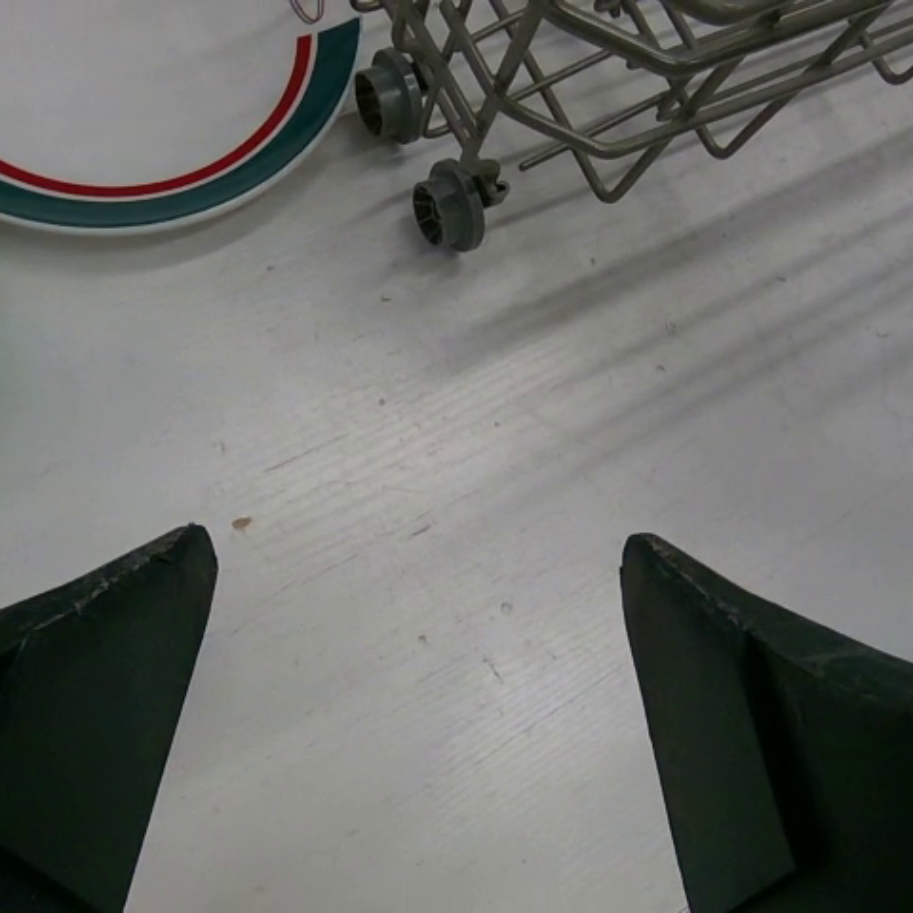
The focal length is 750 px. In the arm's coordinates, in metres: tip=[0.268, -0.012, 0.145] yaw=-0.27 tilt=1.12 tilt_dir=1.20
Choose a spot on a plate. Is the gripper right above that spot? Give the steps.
Plate: pixel (63, 115)
Where the gripper would land: (349, 588)
Gap right in the picture ≈ -0.117 m
Gap up in the picture ≈ 0.177 m
Picture right, in the arm's axes = (cos(yaw), sin(yaw)) = (cos(-0.27), sin(-0.27)) = (0.964, -0.267)
Picture up, in the arm's axes = (-sin(yaw), cos(yaw)) = (0.267, 0.964)
Move = gap right × picture right + gap up × picture up = -0.117 × (0.964, -0.267) + 0.177 × (0.267, 0.964) = (-0.066, 0.202) m
New position = tip + move = (0.268, -0.012) + (-0.066, 0.202) = (0.202, 0.190) m
Length of the move = √((-0.066)² + 0.202²) = 0.213 m
Lined up (within 0.02 m)? 0.213 ≥ 0.02, so no
